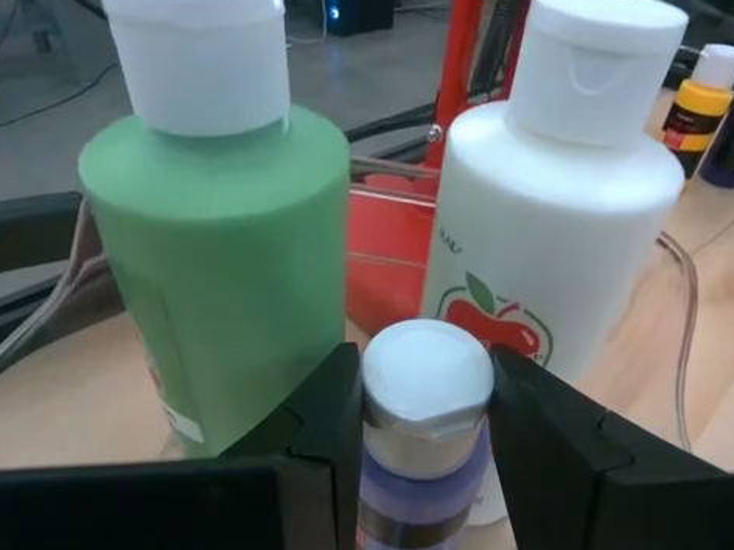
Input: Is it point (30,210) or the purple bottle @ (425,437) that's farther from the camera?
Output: point (30,210)
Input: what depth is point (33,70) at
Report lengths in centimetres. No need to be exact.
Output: 265 centimetres
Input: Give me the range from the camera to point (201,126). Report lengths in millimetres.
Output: 83 millimetres
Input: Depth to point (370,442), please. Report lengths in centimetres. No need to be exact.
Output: 7 centimetres
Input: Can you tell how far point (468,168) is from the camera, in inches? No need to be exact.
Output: 4 inches
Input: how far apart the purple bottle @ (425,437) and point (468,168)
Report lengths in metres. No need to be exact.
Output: 0.05 metres
